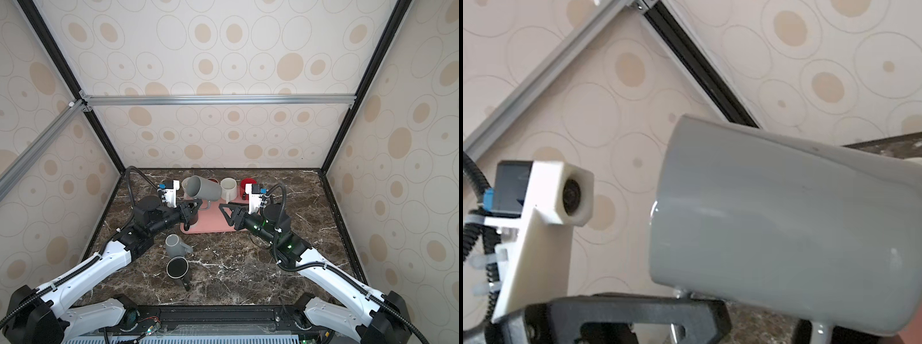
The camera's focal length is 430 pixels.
(1) Say which is more distant from the camera: the surface at <518, 102> or the surface at <566, 222>.
Solution: The surface at <518, 102>
(2) Please report the distance between the lens and the surface at <805, 88>.
Solution: Approximately 75.3 centimetres
(3) Less than 40 centimetres from the camera: is that where the surface at <526, 191> is?
Solution: Yes
(4) Where along the depth axis is the surface at <760, 75>, counting from the camera?
Solution: Approximately 79.5 centimetres
(5) How far off is the surface at <566, 222> from the surface at <760, 75>?
Solution: Approximately 62.6 centimetres
(6) Is the surface at <859, 162> at less than 20 centimetres from the camera?
Solution: Yes
(7) Could you work out the distance between the surface at <805, 88> and the surface at <526, 191>?
Solution: Approximately 61.2 centimetres
